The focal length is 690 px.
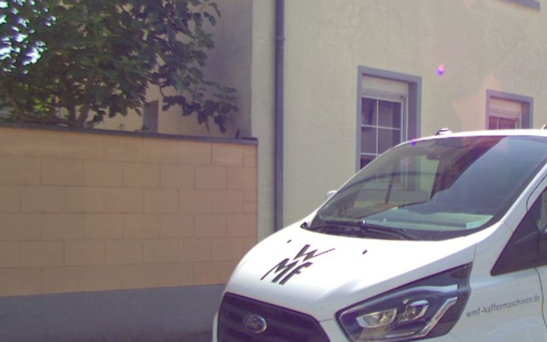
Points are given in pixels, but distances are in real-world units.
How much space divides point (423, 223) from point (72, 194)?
439cm

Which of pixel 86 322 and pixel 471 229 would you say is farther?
pixel 86 322

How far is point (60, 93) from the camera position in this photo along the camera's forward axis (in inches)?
313

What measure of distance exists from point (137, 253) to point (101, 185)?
75 centimetres

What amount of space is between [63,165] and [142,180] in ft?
2.51

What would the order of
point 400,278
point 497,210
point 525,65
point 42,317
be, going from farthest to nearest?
point 525,65 > point 42,317 > point 497,210 > point 400,278

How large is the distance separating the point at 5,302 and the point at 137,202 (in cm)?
149

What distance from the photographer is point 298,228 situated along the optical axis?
169 inches

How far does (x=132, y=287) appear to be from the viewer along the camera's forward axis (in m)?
7.23

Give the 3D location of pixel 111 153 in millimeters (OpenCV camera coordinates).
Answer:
(-1562, -153, 7196)

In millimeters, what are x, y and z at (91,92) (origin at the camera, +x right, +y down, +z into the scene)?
(-1677, -701, 6940)

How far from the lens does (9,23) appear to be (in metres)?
7.05

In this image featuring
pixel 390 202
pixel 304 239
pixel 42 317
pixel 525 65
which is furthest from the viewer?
pixel 525 65

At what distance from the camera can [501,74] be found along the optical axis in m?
10.1

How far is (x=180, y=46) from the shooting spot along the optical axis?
7.85 m

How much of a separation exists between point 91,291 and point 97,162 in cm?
121

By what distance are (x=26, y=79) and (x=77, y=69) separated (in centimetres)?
78

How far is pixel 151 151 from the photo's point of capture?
740 cm

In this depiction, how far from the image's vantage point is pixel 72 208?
698 cm

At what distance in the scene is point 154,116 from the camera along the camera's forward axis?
11184mm

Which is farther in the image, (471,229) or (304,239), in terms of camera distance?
(304,239)

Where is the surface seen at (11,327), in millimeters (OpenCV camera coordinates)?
(-2335, 1378, 6649)

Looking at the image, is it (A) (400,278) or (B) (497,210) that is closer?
(A) (400,278)
